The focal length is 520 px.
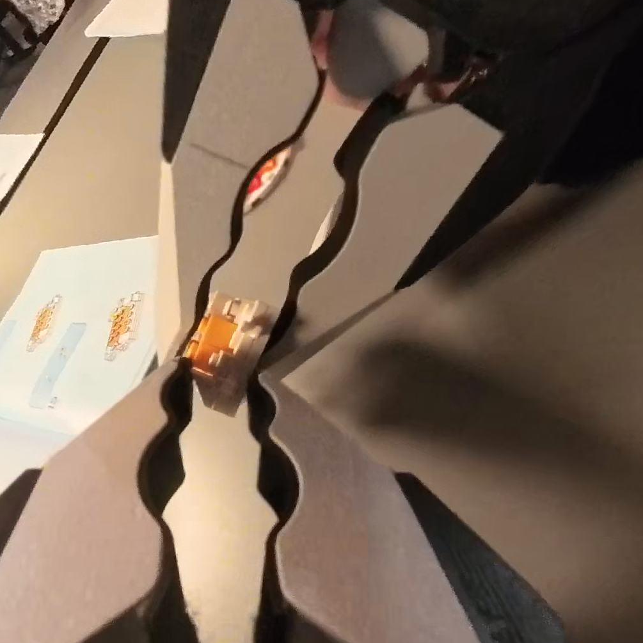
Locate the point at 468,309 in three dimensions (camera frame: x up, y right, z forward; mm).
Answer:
(1, 45, 183)

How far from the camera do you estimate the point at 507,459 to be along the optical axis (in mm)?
150

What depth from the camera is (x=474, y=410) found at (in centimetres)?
16.2

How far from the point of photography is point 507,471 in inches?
5.84

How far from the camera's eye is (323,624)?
6.3cm

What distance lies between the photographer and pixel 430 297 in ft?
0.631

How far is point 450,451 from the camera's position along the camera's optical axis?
15.8cm

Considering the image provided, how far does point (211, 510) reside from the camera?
17.9 centimetres

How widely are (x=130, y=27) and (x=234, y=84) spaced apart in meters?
0.440

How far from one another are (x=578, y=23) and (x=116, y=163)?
317 millimetres

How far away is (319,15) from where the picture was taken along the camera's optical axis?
14.6 cm

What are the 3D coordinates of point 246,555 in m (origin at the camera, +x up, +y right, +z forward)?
(-0.081, -0.026, 0.163)

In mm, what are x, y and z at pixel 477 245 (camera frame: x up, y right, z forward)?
(22, 50, 196)

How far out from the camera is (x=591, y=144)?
0.192 metres
